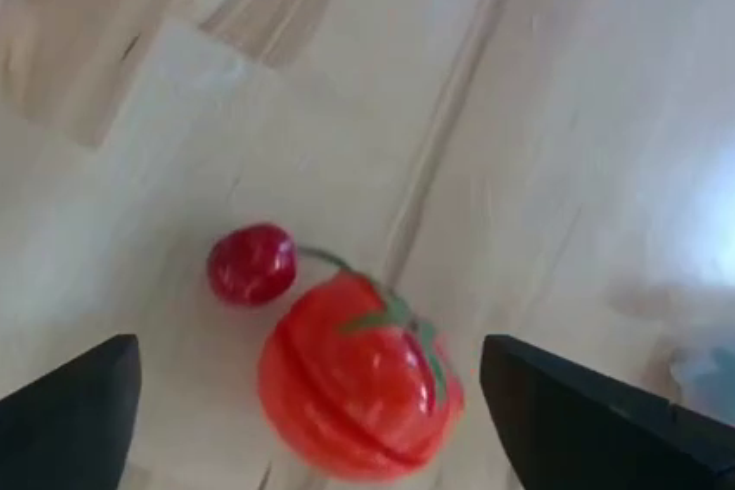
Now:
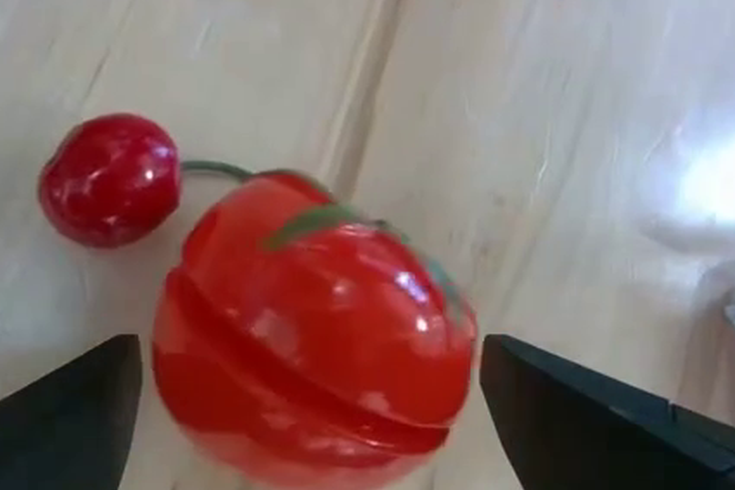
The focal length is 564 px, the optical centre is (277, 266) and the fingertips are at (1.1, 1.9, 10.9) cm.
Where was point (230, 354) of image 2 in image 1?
[308, 389]
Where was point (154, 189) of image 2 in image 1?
[279, 275]
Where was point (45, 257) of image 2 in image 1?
[200, 305]
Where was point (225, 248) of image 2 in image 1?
[314, 325]
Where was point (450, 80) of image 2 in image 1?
[481, 189]
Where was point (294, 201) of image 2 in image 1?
[359, 303]
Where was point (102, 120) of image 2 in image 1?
[251, 228]
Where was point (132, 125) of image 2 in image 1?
[269, 233]
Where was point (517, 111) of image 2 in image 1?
[527, 216]
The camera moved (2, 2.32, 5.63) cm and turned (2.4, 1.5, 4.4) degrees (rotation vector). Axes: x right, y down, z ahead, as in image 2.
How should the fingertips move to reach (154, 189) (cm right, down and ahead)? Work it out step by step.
Match in image 1: (279, 275)
Lens distortion: small
With the camera's turn undone = (279, 275) rotated by (-2.4, -1.5, -4.4) degrees = (266, 299)
Shift in x = 266 - 154 = 112 px
Pixels from centre = 266 - 277 = -11 px
Depth = (focal length * move right - pixels from centre * move ahead) / shift = (564 * 2 - (-11) * 5.63) / 112 = (1128 - (-61.93)) / 112 = 1189.93 / 112 = 10.6 cm
Right of the camera = (x - centre x) * depth / focal length = (154 - 277) * 10.6 / 564 = -2.3 cm
Down from the camera = (y - centre y) * depth / focal length = (189 - 266) * 10.6 / 564 = -1.4 cm
Offset = (right, down, depth) - fingertips = (-2.3, -1.4, 10.6) - (1.1, 1.9, 10.9) = (-3.4, -3.3, -0.3) cm
Between the fingers? no
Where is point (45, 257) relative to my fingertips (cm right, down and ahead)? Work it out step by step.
Match in image 1: (200, 305)
Lens distortion: small
With the camera's turn undone = (200, 305) rotated by (-2.4, -1.5, -4.4) degrees = (189, 335)
Shift in x = 189 - 45 = 144 px
Pixels from centre = 189 - 277 = -88 px
Depth = (focal length * move right - pixels from centre * move ahead) / shift = (564 * 2 - (-88) * 5.63) / 144 = (1128 - (-495.44)) / 144 = 1623.44 / 144 = 11.3 cm
Right of the camera = (x - centre x) * depth / focal length = (45 - 277) * 11.3 / 564 = -4.6 cm
Down from the camera = (y - centre y) * depth / focal length = (257 - 266) * 11.3 / 564 = -0.2 cm
Offset = (right, down, depth) - fingertips = (-4.6, -0.2, 11.3) - (1.1, 1.9, 10.9) = (-5.7, -2.1, 0.4) cm
Between the fingers? no
